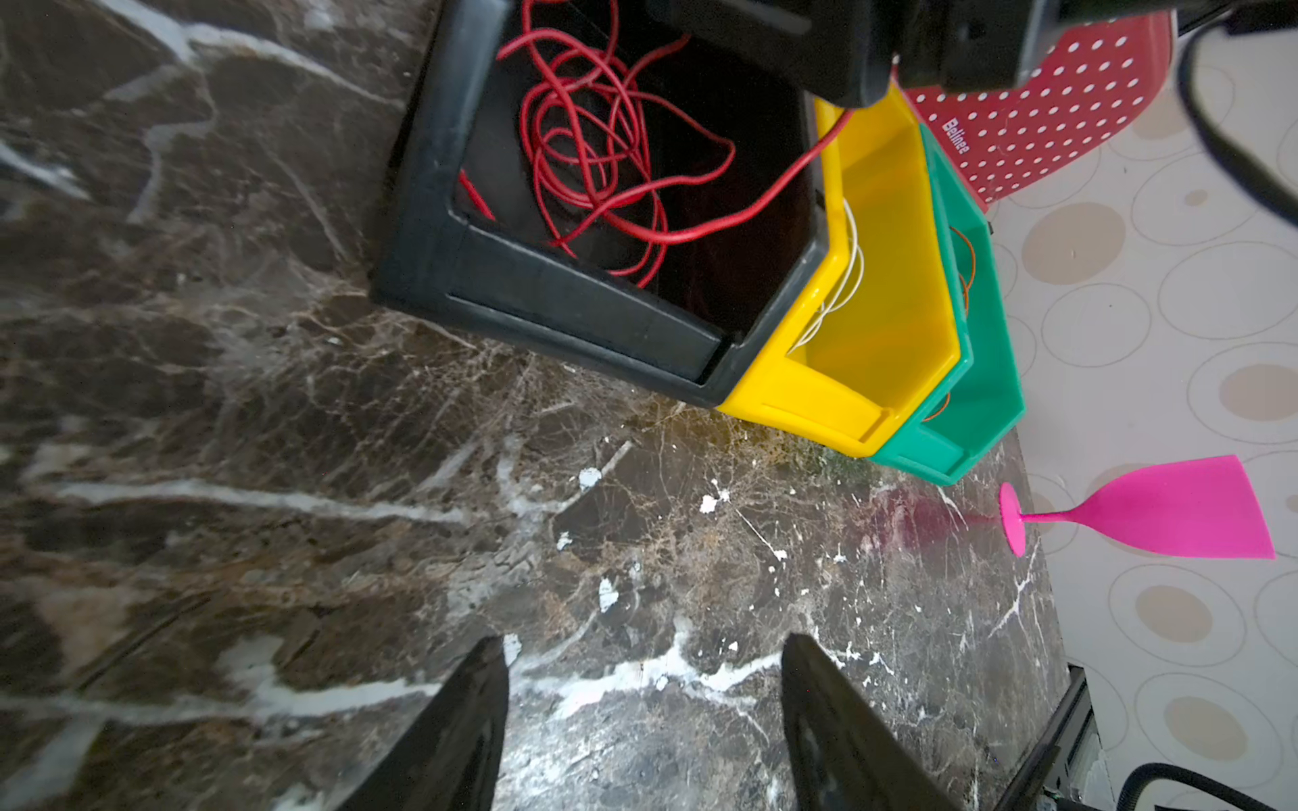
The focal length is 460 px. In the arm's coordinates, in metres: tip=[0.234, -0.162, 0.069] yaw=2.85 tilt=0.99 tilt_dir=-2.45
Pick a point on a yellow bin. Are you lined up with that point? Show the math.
Yellow bin: at (840, 390)
Where the gripper would land if lowered vertically: (516, 628)
Error right in the picture ≈ 0.126 m
Error up in the picture ≈ 0.087 m
Picture right, in the arm's axes = (cos(yaw), sin(yaw)) = (cos(2.85), sin(2.85)) = (-0.958, 0.287)
Picture up, in the arm's axes = (-sin(yaw), cos(yaw)) = (-0.287, -0.958)
Move = error right · picture right + error up · picture up = 0.126 · (-0.958, 0.287) + 0.087 · (-0.287, -0.958) = (-0.146, -0.047) m
New position = tip + move = (0.234, -0.162) + (-0.146, -0.047) = (0.088, -0.209) m
Distance to move = √((-0.146)² + (-0.047)²) = 0.153 m
Lined up (within 0.02 m)? 0.153 ≥ 0.02, so no
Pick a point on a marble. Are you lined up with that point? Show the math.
Marble: at (308, 488)
Where the gripper would land if lowered vertically: (516, 628)
Error right in the picture ≈ -0.059 m
Error up in the picture ≈ 0.036 m
Picture right, in the arm's axes = (cos(yaw), sin(yaw)) = (cos(2.85), sin(2.85)) = (-0.958, 0.287)
Picture up, in the arm's axes = (-sin(yaw), cos(yaw)) = (-0.287, -0.958)
Move = error right · picture right + error up · picture up = -0.059 · (-0.958, 0.287) + 0.036 · (-0.287, -0.958) = (0.046, -0.051) m
New position = tip + move = (0.234, -0.162) + (0.046, -0.051) = (0.280, -0.213) m
Distance to move = √(0.046² + (-0.051)²) = 0.069 m
Lined up (within 0.02 m)? 0.069 ≥ 0.02, so no
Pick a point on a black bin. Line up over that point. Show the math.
Black bin: at (480, 274)
Where the gripper would land if lowered vertically: (516, 628)
Error right in the picture ≈ -0.035 m
Error up in the picture ≈ 0.082 m
Picture right, in the arm's axes = (cos(yaw), sin(yaw)) = (cos(2.85), sin(2.85)) = (-0.958, 0.287)
Picture up, in the arm's axes = (-sin(yaw), cos(yaw)) = (-0.287, -0.958)
Move = error right · picture right + error up · picture up = -0.035 · (-0.958, 0.287) + 0.082 · (-0.287, -0.958) = (0.010, -0.089) m
New position = tip + move = (0.234, -0.162) + (0.010, -0.089) = (0.244, -0.251) m
Distance to move = √(0.010² + (-0.089)²) = 0.090 m
Lined up before the move (within 0.02 m)? 0.090 ≥ 0.02, so no
